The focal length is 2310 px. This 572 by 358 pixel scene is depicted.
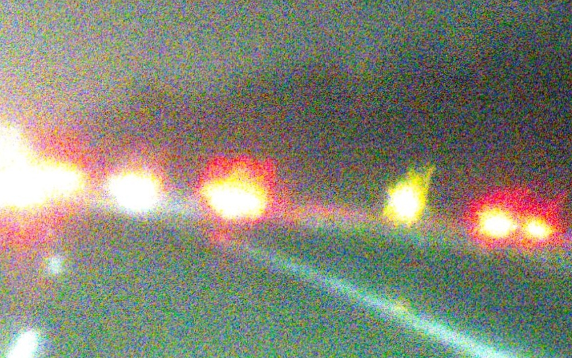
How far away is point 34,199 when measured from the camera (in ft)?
214

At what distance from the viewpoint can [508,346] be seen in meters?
19.5

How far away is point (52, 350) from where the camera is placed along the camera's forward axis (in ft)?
64.1

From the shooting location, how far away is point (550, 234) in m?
65.8

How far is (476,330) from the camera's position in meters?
21.9

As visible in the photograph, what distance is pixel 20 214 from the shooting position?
65.0 meters

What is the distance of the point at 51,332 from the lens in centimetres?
2067
